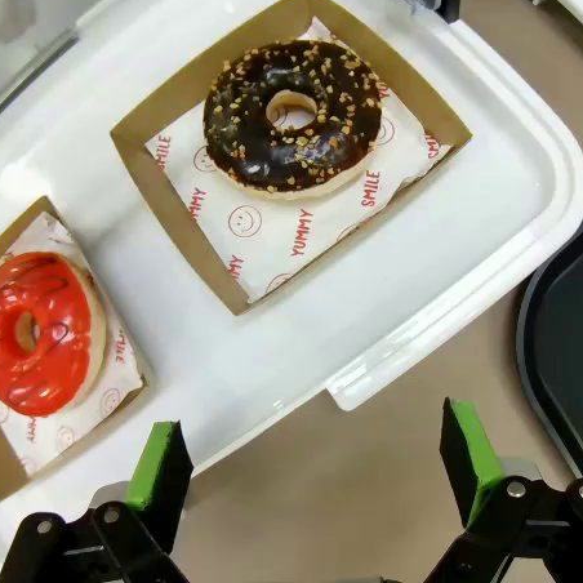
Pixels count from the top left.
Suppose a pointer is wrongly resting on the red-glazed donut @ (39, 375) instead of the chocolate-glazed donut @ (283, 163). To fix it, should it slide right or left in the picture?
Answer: Right
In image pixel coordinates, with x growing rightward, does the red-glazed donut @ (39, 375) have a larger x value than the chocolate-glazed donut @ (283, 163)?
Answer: No
